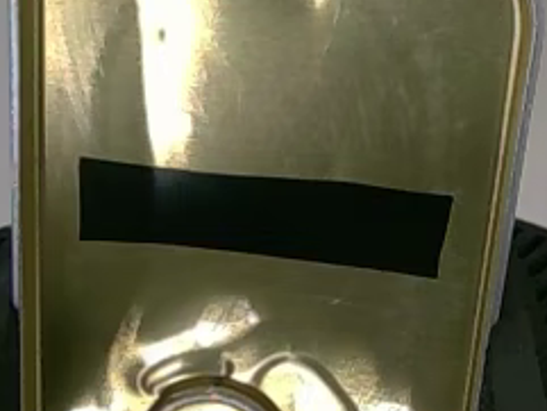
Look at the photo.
Query: From this vantage point, how far off is the plain black strip? Round it. Tell me briefly.
Result: 4 in.
Query: depth from camera for the SPAM tin
Round it. Tell me briefly.
Result: Estimated at 4 in.
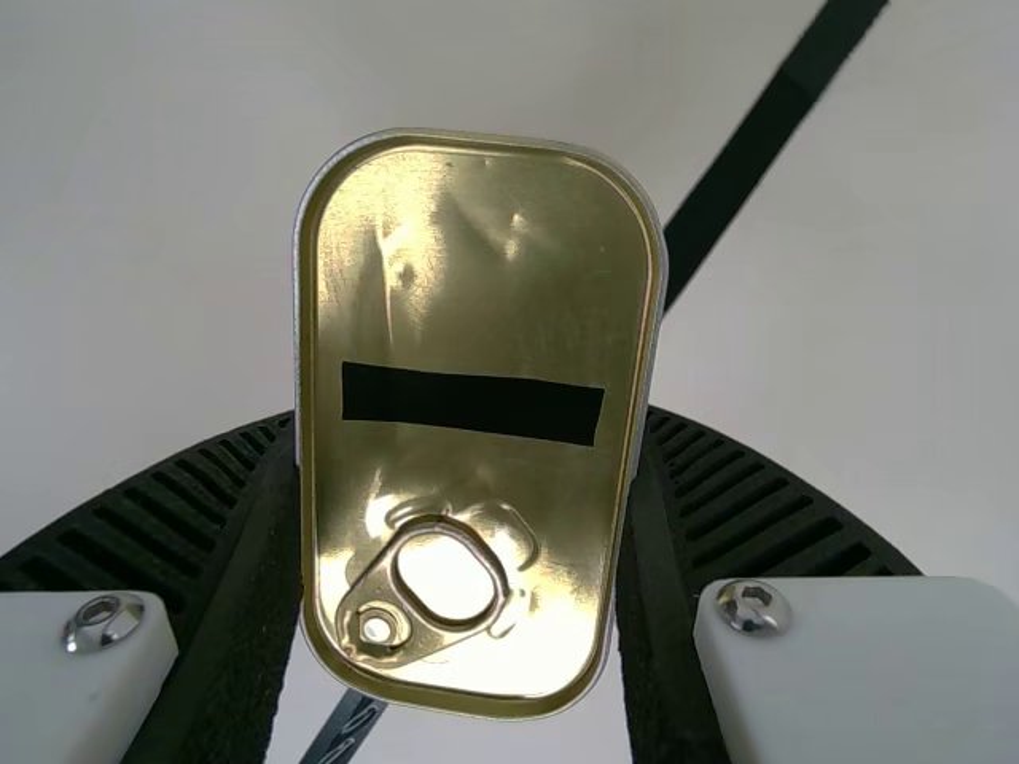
Query: From this vantage point, how far off is the tin? Round it. Tell me briefly.
Result: 4 in.
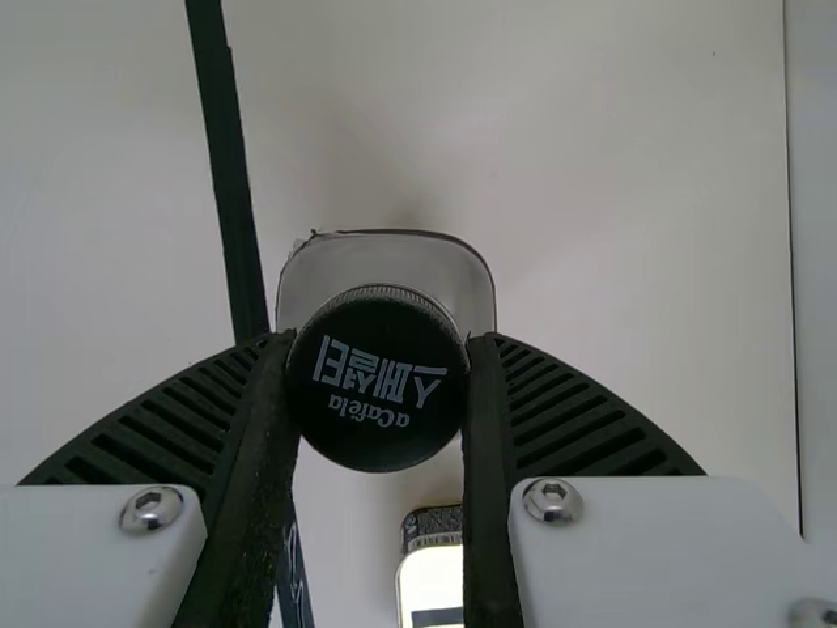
Query: From this vantage point, how far off is the black cap? Round it. Tell me briefly.
Result: 4 in.
